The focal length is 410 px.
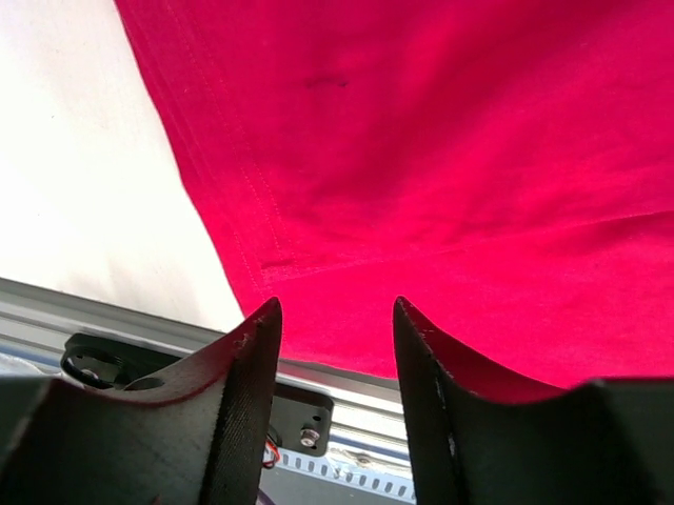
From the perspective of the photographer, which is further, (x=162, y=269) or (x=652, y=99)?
(x=162, y=269)

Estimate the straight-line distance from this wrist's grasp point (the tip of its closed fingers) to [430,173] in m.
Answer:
0.067

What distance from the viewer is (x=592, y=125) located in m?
0.145

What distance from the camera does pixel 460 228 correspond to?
0.181 metres

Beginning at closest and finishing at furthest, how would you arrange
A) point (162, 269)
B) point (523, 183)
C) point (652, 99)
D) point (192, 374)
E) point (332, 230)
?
1. point (192, 374)
2. point (652, 99)
3. point (523, 183)
4. point (332, 230)
5. point (162, 269)

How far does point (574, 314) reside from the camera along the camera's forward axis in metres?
0.196

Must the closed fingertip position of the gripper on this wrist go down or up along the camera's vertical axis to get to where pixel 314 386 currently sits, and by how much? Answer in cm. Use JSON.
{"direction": "down", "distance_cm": 7.2}

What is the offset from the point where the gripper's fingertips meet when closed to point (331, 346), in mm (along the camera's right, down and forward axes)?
(-4, 37, 97)

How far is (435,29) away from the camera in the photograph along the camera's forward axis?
0.139 meters

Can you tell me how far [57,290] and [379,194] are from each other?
239 mm

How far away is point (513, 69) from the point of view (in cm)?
14.1

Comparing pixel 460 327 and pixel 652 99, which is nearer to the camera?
pixel 652 99

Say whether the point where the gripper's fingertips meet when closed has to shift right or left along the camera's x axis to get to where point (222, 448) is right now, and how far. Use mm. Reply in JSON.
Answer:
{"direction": "left", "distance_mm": 20}

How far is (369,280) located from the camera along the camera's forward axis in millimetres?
210

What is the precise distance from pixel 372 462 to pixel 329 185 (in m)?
0.238

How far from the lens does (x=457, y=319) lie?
0.213 metres

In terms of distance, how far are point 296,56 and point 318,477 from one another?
1.087 ft

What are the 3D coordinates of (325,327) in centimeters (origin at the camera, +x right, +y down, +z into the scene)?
(-0.8, 4.1, 23.8)

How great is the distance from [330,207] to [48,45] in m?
0.138

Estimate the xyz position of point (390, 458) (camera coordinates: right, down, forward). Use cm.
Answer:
(3.7, 15.3, 30.9)

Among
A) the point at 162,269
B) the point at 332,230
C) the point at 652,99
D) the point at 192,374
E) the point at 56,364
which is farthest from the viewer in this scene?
the point at 56,364

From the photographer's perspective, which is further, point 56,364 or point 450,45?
point 56,364

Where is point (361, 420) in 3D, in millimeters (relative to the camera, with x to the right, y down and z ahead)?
(15, 117, 290)

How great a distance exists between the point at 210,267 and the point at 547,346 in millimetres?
186

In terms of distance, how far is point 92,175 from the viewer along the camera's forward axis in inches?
8.28

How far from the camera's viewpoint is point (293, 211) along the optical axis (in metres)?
0.194

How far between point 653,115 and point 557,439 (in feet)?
0.474
